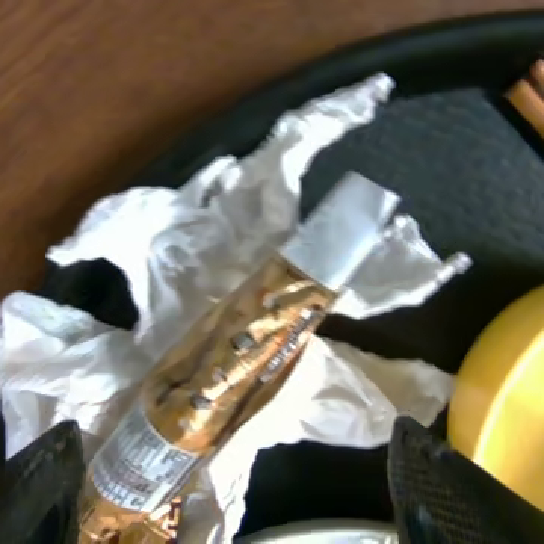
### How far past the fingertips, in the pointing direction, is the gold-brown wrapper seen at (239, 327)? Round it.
The gold-brown wrapper seen at (239, 327) lies ahead of the gripper tips, along the gripper axis, by 3 cm.

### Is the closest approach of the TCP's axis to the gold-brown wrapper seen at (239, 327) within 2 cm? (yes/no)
Yes

